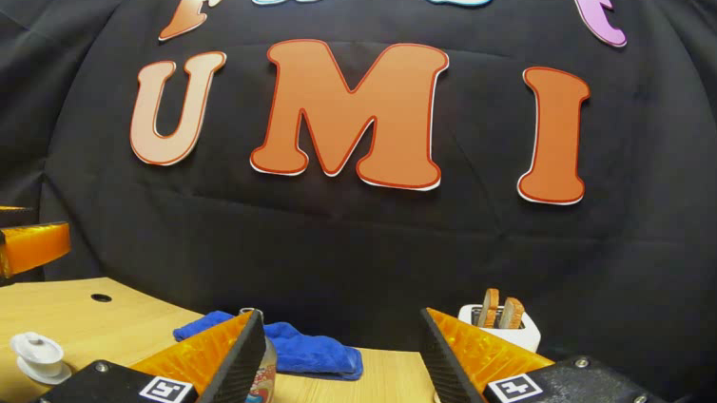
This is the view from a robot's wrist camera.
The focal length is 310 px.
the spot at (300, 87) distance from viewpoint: 22 inches
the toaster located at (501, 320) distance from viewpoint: 17 inches
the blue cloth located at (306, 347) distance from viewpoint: 21 inches
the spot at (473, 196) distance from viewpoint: 21 inches
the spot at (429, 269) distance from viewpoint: 22 inches
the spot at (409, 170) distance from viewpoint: 21 inches
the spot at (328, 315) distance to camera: 23 inches
